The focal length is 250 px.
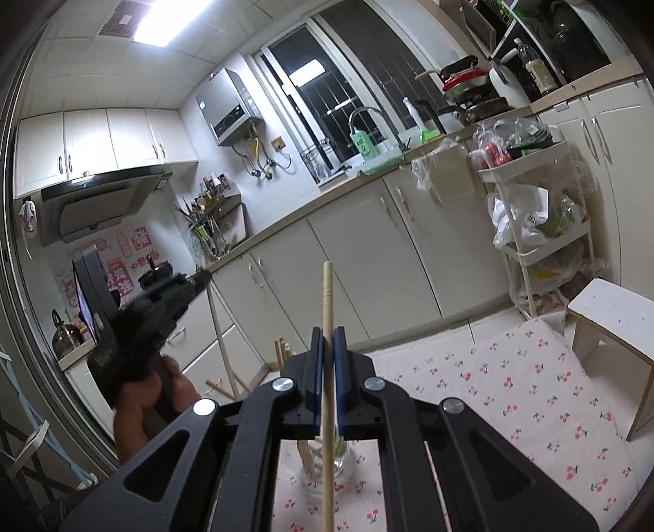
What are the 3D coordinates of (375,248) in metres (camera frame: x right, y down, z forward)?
(0.193, -0.110, 1.040)

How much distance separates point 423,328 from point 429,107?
46.26 inches

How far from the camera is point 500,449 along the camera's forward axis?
44 millimetres

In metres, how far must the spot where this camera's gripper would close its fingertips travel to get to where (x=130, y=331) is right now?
0.142

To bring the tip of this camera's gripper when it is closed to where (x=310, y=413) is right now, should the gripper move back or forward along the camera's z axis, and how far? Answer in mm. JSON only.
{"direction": "back", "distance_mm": 60}

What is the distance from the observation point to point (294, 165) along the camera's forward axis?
5.143ft

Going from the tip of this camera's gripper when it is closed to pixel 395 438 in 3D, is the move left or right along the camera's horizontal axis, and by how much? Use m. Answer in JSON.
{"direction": "right", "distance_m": 0.017}

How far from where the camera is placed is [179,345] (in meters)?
1.074

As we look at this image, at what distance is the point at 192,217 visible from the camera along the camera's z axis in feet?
5.857

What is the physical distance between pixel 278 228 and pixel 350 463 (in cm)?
103.6

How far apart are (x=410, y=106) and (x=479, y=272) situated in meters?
1.055

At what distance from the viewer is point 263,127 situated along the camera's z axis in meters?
1.516

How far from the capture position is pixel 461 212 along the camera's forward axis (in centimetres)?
84.2

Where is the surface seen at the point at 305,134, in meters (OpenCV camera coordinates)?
(-0.162, -0.973, 1.550)

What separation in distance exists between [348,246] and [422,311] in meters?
0.447

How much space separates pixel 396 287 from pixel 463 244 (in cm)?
34.8

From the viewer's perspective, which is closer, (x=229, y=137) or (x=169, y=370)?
(x=169, y=370)

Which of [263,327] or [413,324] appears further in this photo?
[263,327]

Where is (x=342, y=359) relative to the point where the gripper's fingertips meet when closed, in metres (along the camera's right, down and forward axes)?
(0.004, -0.003, -0.035)

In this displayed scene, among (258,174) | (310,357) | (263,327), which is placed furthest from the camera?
(258,174)

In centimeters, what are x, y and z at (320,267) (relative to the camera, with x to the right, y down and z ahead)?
(-3.9, -3.2, 115.5)

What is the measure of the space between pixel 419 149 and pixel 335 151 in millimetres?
864

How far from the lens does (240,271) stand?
1.316m

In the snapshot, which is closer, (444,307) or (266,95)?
(444,307)

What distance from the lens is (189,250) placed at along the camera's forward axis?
1908mm

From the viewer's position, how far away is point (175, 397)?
0.151 metres

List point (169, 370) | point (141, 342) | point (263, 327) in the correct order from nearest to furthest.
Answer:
point (141, 342) → point (169, 370) → point (263, 327)
